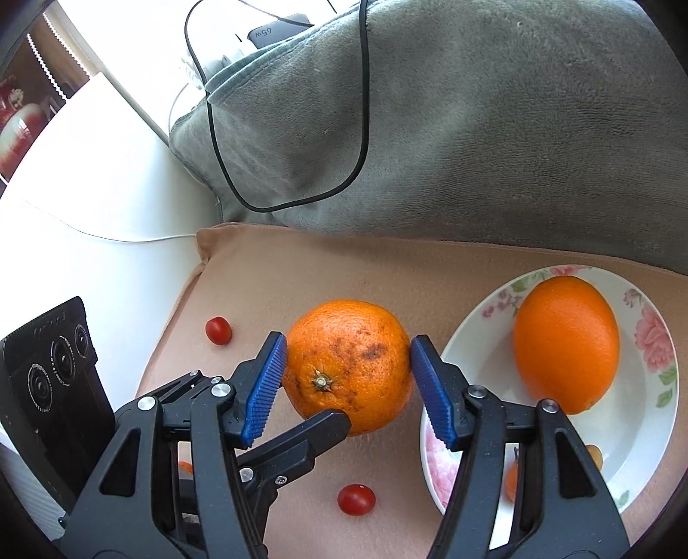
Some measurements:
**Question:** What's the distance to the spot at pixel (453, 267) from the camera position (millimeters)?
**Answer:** Around 195 millimeters.

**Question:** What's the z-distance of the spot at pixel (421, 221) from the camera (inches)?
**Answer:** Around 6.9 inches.

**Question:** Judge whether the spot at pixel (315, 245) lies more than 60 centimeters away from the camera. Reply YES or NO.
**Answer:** NO.

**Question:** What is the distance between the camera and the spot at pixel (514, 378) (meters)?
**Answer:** Around 0.130 meters.

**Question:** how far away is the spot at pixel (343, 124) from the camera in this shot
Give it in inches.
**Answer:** Around 5.9 inches.

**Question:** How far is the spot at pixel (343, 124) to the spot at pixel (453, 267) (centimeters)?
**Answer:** Around 13.2 centimeters.

